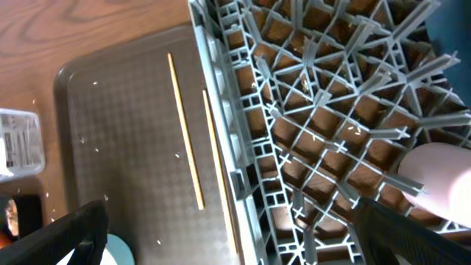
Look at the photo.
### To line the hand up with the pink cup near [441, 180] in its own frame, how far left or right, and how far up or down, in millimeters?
right 175 millimeters, down 49 millimeters

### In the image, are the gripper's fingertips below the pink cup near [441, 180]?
yes

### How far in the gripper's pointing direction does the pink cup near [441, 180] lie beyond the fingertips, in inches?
roughly 3.7 inches

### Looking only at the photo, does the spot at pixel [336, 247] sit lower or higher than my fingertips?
lower

